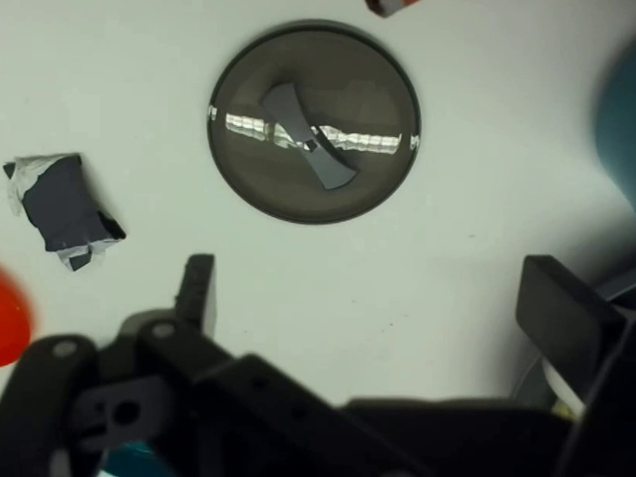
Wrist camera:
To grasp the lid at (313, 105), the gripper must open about 11.1 centimeters.
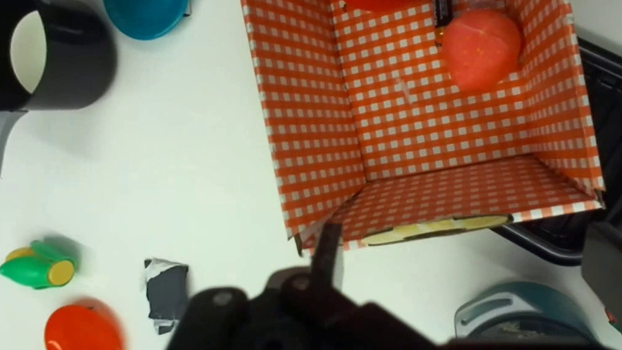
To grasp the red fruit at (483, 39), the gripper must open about 4.8 centimeters.
